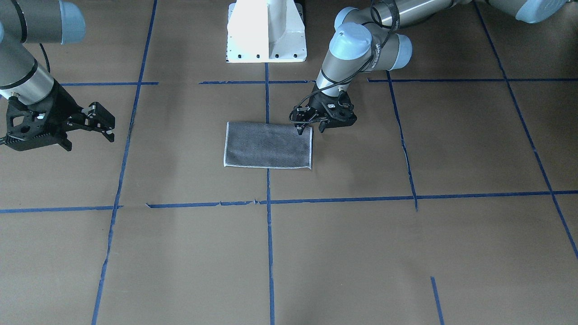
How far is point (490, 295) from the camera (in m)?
0.76
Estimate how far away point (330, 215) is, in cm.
82.4
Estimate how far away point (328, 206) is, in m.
0.84
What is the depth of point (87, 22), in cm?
106.5
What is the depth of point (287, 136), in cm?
90.7
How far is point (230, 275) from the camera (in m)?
0.76
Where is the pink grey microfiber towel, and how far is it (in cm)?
(247, 144), 89.6 cm
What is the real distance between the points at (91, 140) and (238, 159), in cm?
42.0
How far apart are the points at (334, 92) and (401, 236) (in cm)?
41.1
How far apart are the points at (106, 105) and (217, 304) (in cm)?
66.2
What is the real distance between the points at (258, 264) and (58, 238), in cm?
50.3
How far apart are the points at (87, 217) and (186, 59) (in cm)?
55.7
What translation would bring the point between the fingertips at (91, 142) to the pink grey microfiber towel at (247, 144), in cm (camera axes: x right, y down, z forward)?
30.8, -1.1, 22.1
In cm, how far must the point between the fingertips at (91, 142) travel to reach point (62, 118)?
12.0
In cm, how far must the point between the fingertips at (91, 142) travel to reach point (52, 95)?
16.3
